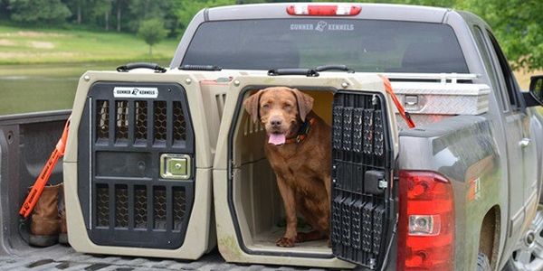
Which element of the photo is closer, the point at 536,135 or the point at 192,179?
the point at 192,179

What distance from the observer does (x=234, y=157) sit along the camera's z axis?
4125 millimetres

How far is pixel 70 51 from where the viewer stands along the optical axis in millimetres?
69750

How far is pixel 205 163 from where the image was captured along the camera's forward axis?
4.04 m

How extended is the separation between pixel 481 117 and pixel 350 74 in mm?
935

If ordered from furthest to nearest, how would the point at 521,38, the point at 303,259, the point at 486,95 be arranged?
the point at 521,38 → the point at 486,95 → the point at 303,259

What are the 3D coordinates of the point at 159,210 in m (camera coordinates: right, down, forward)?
(-0.51, 0.35, 4.17)

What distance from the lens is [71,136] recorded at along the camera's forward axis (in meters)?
4.13

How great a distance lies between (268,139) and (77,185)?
3.02 feet

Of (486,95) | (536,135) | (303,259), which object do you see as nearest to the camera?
(303,259)

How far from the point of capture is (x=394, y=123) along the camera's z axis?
12.3 ft

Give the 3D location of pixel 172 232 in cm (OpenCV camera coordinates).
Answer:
(-45, 44, 413)

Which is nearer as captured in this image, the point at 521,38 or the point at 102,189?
the point at 102,189

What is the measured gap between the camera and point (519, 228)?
5.74 m

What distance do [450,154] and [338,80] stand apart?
22.2 inches

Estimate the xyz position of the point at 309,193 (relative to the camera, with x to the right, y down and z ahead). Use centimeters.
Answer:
(19, 30, 467)

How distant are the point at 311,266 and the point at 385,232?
535mm

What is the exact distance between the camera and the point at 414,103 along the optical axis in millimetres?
4770

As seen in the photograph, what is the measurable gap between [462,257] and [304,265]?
712 millimetres

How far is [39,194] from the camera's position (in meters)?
4.50

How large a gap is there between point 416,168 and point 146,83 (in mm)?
1272

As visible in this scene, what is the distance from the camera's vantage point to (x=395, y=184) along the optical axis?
11.9ft

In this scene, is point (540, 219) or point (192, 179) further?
point (540, 219)
